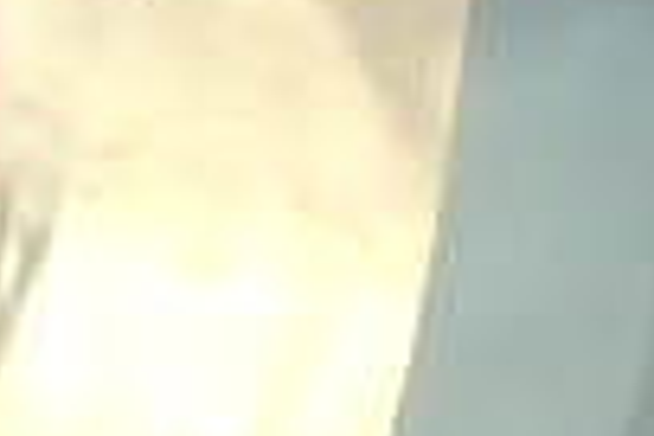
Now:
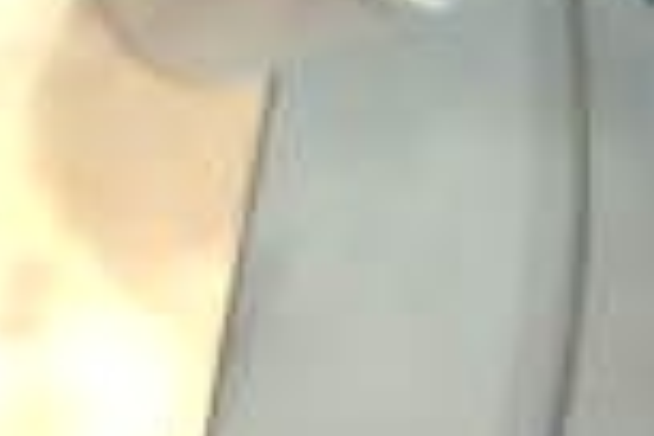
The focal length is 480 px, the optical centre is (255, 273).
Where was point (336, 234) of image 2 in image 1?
[475, 126]
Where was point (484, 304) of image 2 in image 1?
[640, 192]
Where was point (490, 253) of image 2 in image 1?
[645, 141]
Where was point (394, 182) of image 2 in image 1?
[539, 73]
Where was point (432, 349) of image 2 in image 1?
[585, 239]
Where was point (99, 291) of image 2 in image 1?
[339, 73]
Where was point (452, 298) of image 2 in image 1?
[605, 186]
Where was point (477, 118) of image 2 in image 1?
[625, 11]
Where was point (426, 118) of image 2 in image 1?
[571, 10]
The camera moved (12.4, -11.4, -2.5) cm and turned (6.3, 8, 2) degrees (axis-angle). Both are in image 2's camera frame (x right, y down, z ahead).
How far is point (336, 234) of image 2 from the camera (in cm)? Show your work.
Match in image 1: (475, 126)
Lens distortion: too large to triangulate
Depth ≈ 93.1 cm
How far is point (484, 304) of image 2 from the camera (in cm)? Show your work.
Match in image 1: (640, 192)
Lens distortion: too large to triangulate
Depth ≈ 68.2 cm
